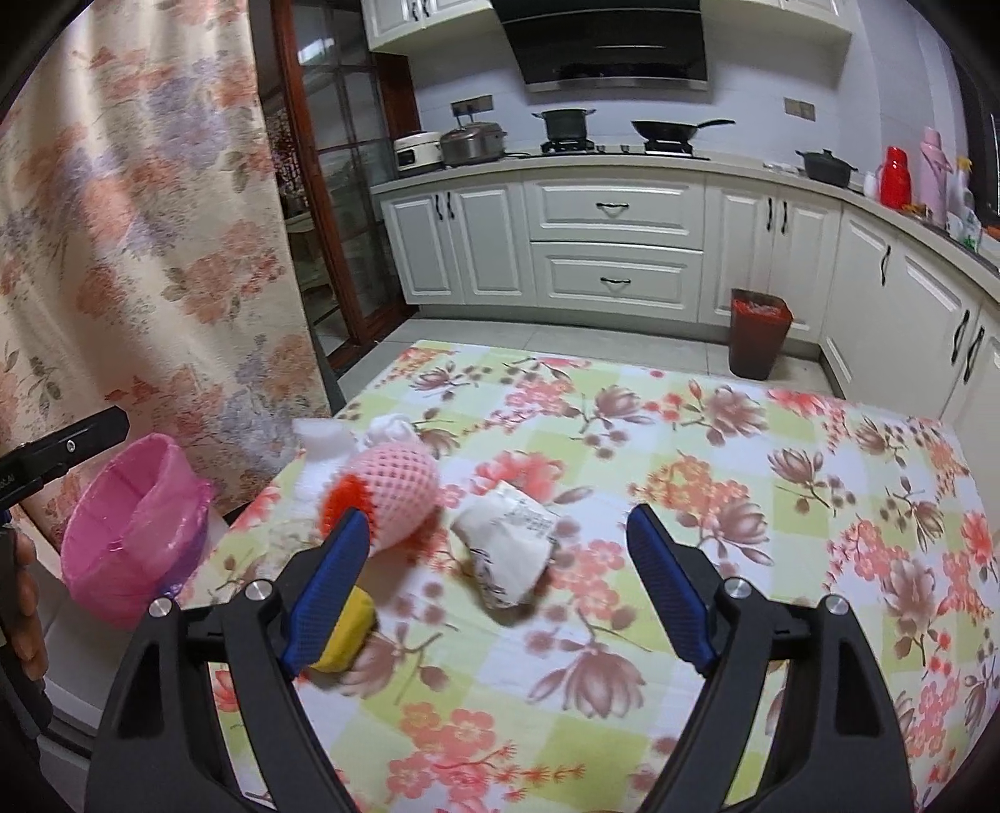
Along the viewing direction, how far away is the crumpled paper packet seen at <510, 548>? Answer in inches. Approx. 8.9 inches.
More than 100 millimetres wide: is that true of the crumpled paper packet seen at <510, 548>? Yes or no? No.
